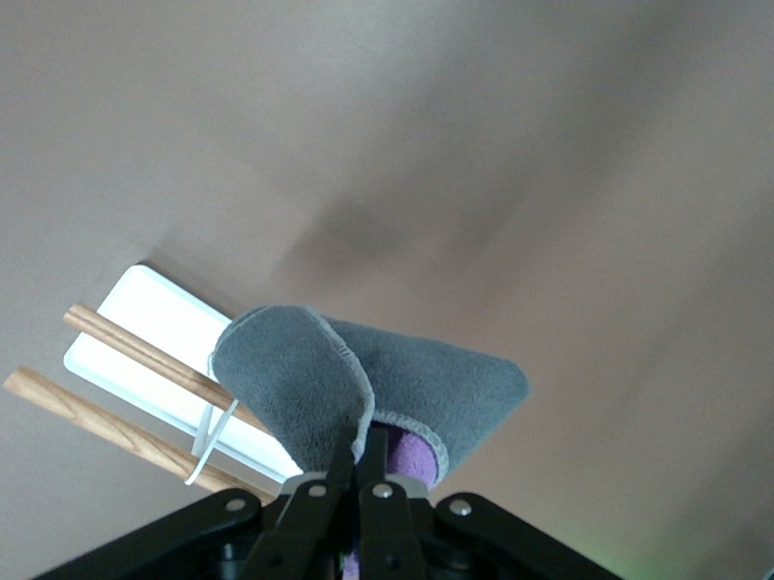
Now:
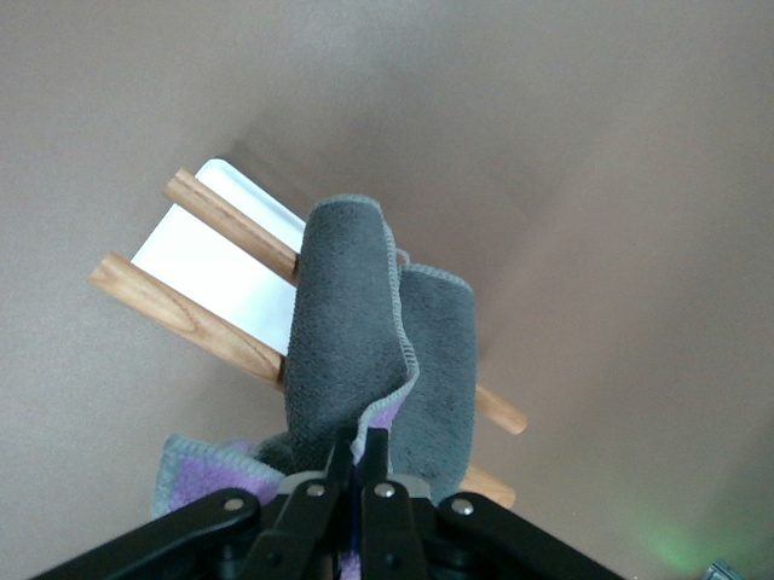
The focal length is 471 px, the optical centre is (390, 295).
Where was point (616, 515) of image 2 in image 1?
hidden
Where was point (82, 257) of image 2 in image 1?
[40, 339]
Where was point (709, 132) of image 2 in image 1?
[586, 212]
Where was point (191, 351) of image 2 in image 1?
[125, 406]
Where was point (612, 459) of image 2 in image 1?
[508, 497]
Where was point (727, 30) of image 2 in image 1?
[596, 126]
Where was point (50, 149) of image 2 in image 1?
[13, 263]
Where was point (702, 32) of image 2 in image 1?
[571, 129]
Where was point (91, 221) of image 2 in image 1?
[45, 313]
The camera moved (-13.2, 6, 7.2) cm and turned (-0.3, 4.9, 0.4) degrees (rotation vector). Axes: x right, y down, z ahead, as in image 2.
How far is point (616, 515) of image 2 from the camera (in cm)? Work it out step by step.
Same point in image 1: hidden, so can't triangulate
Estimated depth ≈ 47.9 cm
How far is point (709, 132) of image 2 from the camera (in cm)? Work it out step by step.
Same point in image 1: (586, 212)
Lens distortion: small
With the camera's turn undone = (586, 212) rotated by (0.3, -4.9, -0.4) degrees = (540, 211)
Shift in x = 540 − 709 = -169 px
Pixels from centre = 540 − 390 = 150 px
Depth = (focal length × move right − pixels from centre × move ahead) ÷ shift = (471 × (-13.2) − 150 × 7.2) ÷ (-169) = (-6217.2 − 1080) ÷ (-169) = -7297.2 ÷ (-169) = 43.2 cm
